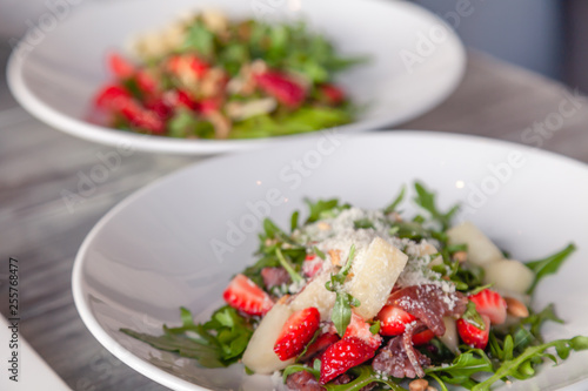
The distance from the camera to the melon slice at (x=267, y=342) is 52 cm.
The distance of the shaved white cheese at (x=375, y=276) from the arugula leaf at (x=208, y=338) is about 10 cm.
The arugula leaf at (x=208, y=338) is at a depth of 55 cm.
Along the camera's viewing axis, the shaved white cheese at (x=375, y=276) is 50 cm out.
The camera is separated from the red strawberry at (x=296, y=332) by 51 cm.
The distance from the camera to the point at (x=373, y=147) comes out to 67 cm.
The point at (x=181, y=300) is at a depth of 58 cm.
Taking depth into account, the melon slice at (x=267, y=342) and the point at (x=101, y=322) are 8 cm apart.
